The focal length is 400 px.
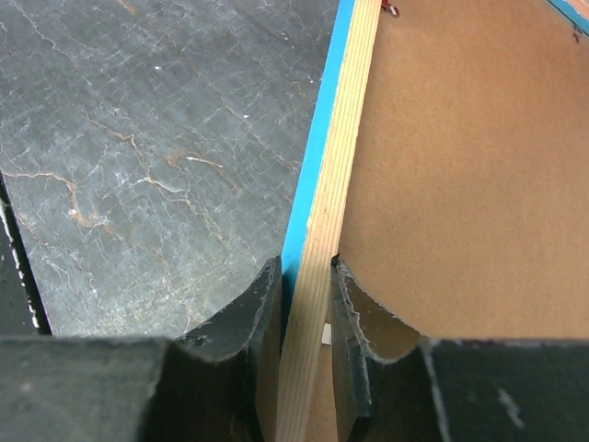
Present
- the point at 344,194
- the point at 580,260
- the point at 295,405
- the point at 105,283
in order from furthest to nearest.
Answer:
the point at 105,283 → the point at 580,260 → the point at 344,194 → the point at 295,405

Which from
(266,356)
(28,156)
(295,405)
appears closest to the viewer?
(266,356)

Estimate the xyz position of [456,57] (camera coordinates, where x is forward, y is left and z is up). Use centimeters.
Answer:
(23.2, -9.7, 9.7)

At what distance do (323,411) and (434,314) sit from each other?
7.4 cm

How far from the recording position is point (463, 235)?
20.1 centimetres

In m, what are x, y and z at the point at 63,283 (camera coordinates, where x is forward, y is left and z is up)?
(0.316, 0.179, -0.048)

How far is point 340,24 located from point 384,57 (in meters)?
0.029

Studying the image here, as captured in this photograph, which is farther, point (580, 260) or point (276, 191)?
point (276, 191)

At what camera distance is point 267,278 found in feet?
0.390

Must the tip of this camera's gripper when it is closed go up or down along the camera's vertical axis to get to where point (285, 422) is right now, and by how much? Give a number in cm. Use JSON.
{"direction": "down", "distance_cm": 4.6}

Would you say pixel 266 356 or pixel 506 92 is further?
pixel 506 92

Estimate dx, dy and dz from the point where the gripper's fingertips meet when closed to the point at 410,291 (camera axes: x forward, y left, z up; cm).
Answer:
(2.8, -4.8, -1.5)

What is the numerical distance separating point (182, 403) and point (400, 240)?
6.15 inches

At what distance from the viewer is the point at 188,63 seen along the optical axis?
397 millimetres

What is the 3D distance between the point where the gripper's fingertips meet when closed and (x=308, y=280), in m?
0.008

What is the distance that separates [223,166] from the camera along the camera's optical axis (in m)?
0.353

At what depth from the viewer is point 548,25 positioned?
29.1 cm

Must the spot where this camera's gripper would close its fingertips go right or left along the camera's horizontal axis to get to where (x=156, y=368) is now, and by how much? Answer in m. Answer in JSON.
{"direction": "left", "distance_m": 0.016}

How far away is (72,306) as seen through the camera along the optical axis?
309mm

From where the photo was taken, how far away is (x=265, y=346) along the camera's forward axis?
7.0 cm

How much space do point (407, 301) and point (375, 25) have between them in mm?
133

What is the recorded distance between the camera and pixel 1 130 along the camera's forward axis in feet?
1.208

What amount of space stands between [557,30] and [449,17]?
122 millimetres

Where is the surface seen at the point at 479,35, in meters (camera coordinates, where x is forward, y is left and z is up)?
(0.248, -0.118, 0.118)

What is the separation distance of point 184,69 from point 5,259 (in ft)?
0.747

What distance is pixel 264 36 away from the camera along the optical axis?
0.410 m

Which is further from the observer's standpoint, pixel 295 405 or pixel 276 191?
pixel 276 191
